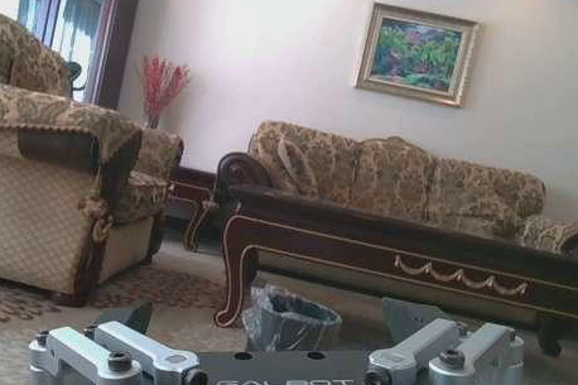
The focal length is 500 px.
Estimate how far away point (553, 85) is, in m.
3.648
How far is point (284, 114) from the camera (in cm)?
383.0
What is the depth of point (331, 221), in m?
1.744
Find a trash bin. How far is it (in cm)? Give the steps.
Location: (282, 321)
Edge pixels: (242, 317), (340, 317)
Apparent span = 340 - 242 = 98 px
Real span ~ 24.5 cm
Depth = focal length * real span / apparent span = 500 * 24.5 / 98 = 125.0 cm
